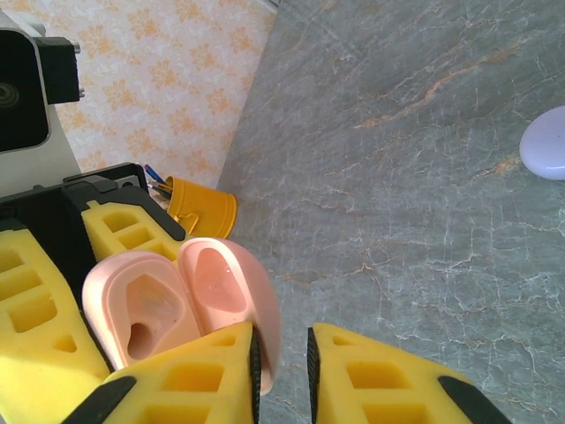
* **estimated depth of pixel (139, 235) (inches):** 4.9
* **estimated depth of pixel (468, 109) (inches):** 11.7
* **pixel (355, 168) camera range (inches):** 15.4
